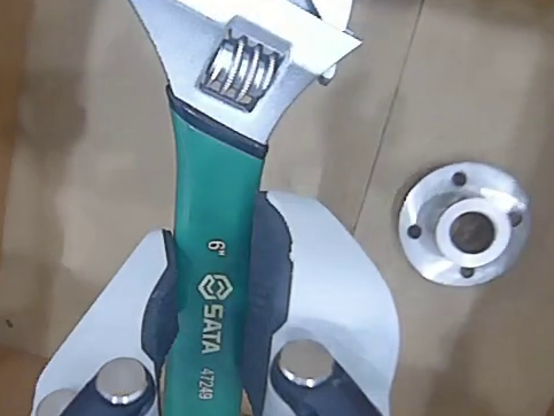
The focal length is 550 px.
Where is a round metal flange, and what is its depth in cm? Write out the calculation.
Pixel: (468, 216)
Endpoints: (398, 223), (529, 223)
Size in the image = 529 - 398 = 131 px
Physical size ≈ 5.7 cm
Depth = focal length * physical size / size in the image = 550 * 5.7 / 131 = 23.9 cm
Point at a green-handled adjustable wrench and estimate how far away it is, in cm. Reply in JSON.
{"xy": [239, 47], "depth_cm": 10.7}
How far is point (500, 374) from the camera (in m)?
0.261
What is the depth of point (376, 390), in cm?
9.2
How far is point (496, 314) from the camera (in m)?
0.255
